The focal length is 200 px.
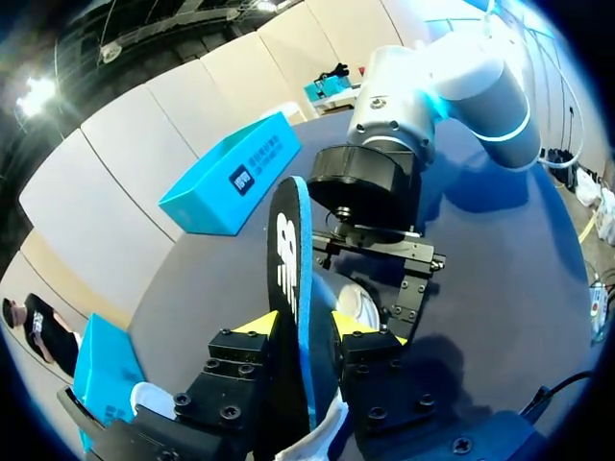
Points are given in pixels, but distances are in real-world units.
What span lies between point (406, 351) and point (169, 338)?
0.41 meters

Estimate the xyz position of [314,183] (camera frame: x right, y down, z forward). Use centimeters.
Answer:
(0.6, -3.2, 12.5)

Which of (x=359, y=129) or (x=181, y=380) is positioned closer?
(x=359, y=129)

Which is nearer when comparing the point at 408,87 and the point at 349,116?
the point at 408,87

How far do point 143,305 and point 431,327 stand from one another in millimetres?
683

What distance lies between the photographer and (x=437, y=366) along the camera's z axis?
0.13 m

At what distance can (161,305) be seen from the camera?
0.39 metres

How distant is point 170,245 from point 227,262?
1.57 meters

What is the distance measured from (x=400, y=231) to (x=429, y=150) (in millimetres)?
90

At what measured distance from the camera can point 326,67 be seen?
1.69 metres

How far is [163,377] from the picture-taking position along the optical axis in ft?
0.79

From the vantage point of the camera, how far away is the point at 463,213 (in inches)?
8.49

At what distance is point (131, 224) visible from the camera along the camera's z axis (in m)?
1.21

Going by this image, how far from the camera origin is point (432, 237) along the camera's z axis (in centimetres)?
22.0

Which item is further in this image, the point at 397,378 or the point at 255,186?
the point at 255,186

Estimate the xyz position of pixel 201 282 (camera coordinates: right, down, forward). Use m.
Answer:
(-0.216, 0.098, 0.372)

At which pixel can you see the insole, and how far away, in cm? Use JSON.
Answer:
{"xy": [288, 268], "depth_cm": 10.6}

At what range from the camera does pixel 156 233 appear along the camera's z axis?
1412mm
